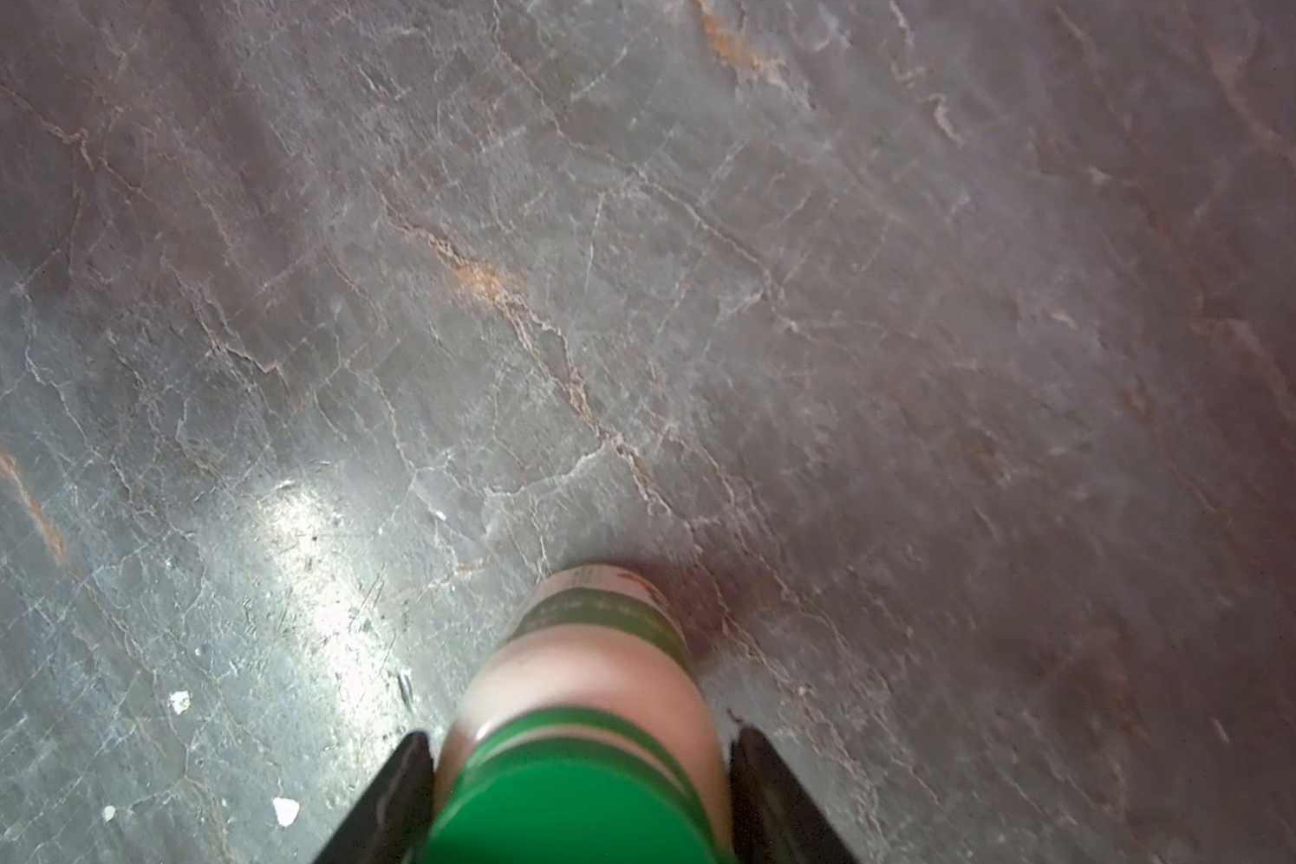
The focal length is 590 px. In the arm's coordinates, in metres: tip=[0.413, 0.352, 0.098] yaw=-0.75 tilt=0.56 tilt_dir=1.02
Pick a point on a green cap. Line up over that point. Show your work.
Green cap: at (569, 860)
Where the gripper would land: (566, 770)
Gap right in the picture ≈ 0.004 m
Gap up in the picture ≈ 0.001 m
Picture right, in the arm's axes = (cos(yaw), sin(yaw)) = (cos(-0.75), sin(-0.75)) = (0.732, -0.682)
Picture up, in the arm's axes = (-sin(yaw), cos(yaw)) = (0.682, 0.732)
Move = gap right * picture right + gap up * picture up = 0.004 * (0.732, -0.682) + 0.001 * (0.682, 0.732) = (0.004, -0.002) m
Target = tip + move = (0.413, 0.352) + (0.004, -0.002) = (0.417, 0.350) m
Distance to move = sqrt(0.004^2 + (-0.002)^2) = 0.004 m
Already lined up (within 0.02 m)? 0.004 < 0.02, so yes
